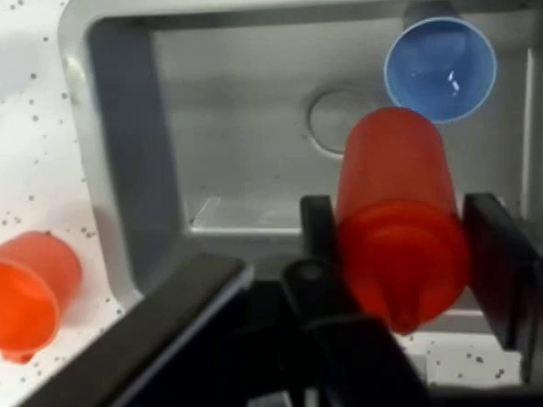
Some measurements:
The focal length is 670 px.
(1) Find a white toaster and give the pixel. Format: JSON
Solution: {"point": null}
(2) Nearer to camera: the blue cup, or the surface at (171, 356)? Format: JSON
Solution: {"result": "surface at (171, 356)"}
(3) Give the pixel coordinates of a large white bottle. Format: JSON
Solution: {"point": null}
